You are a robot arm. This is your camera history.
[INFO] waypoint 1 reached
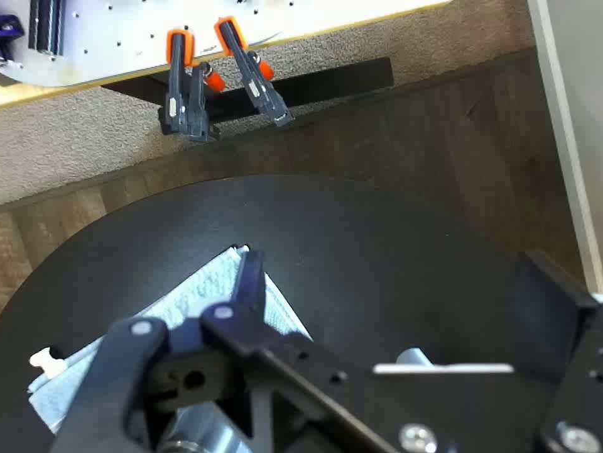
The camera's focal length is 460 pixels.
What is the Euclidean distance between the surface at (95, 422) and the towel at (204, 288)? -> roughly 590 mm
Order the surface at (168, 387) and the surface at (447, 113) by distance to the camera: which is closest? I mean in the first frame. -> The surface at (168, 387) is in front.
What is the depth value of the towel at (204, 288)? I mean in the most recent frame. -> 659 mm or so.
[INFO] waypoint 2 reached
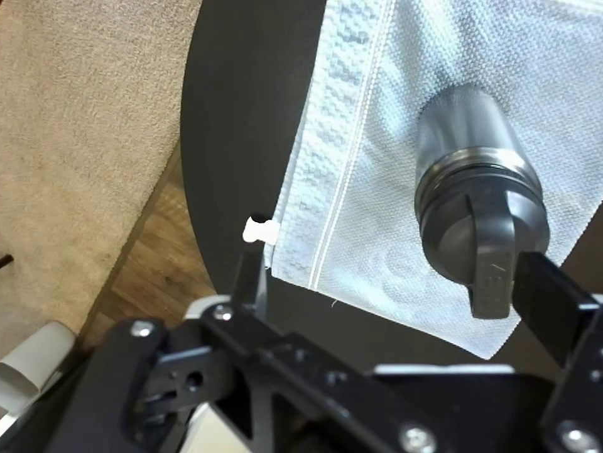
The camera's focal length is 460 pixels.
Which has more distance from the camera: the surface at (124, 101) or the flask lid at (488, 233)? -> The surface at (124, 101) is more distant.
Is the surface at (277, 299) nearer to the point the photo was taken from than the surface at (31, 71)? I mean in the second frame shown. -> yes
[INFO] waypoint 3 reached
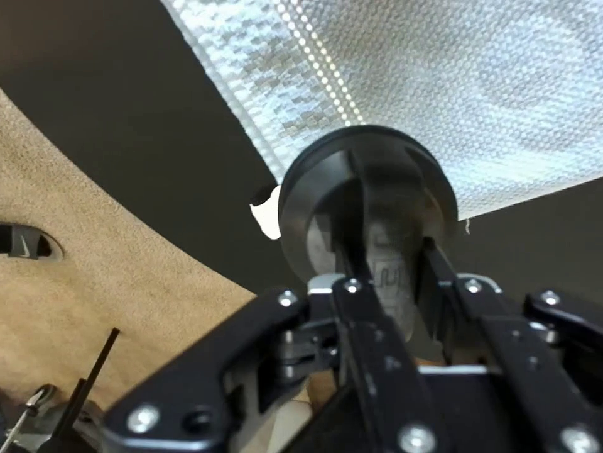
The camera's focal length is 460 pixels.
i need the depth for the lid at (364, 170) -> Depth: 157 mm.
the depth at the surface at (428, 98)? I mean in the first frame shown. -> 1339 mm or so.
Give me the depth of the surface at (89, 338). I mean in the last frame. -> The depth is 2008 mm.
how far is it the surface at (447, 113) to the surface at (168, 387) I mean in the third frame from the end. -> My estimate is 1359 mm.
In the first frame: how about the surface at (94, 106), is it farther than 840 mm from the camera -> yes
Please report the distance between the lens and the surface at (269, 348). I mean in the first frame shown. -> 94 mm from the camera.
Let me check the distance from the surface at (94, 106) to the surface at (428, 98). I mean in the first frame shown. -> I get 1024 mm.
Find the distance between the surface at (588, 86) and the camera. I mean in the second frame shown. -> Roughly 430 mm.
